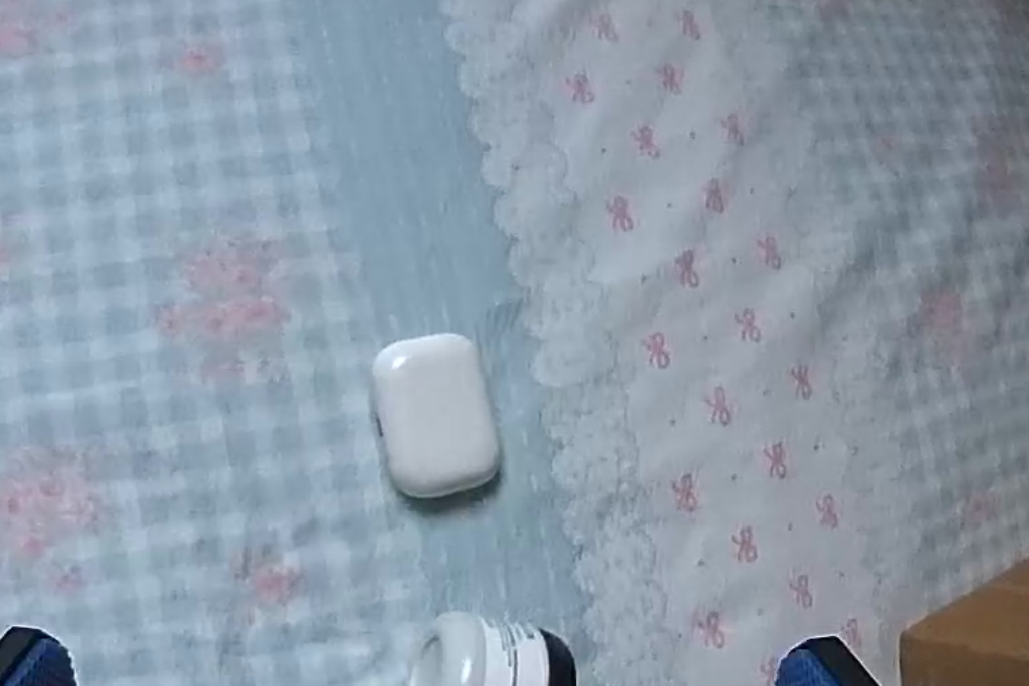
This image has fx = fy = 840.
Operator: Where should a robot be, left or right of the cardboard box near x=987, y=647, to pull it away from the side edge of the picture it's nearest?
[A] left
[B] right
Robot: A
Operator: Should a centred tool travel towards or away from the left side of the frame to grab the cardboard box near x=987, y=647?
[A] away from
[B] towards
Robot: A
